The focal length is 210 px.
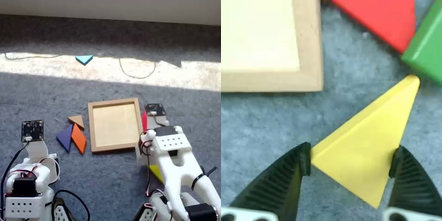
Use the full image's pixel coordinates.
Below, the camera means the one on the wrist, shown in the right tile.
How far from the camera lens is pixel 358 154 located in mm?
109

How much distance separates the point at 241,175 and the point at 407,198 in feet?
0.358

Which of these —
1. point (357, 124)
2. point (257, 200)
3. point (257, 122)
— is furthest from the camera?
point (257, 122)

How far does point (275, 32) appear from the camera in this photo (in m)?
0.094

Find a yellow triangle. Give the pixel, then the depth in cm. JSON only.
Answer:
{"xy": [367, 152], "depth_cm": 10.9}

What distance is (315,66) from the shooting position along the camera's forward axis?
3.59 inches

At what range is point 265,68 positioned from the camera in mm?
100

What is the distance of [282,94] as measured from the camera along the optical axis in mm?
113

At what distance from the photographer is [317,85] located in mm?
94

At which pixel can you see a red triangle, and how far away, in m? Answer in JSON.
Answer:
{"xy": [380, 15], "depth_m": 0.087}

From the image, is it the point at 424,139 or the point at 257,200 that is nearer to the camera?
the point at 257,200

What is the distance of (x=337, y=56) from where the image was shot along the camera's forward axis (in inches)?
4.03

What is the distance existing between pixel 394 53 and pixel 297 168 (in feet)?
0.239

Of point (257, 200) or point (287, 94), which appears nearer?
point (257, 200)

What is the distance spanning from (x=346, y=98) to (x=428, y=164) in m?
0.070

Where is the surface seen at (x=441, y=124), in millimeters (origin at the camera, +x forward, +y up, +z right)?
(119, -8, 63)

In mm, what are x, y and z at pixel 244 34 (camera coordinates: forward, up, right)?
(96, 35, -40)

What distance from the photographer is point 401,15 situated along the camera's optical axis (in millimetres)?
87

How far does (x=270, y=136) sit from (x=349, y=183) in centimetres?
5.4
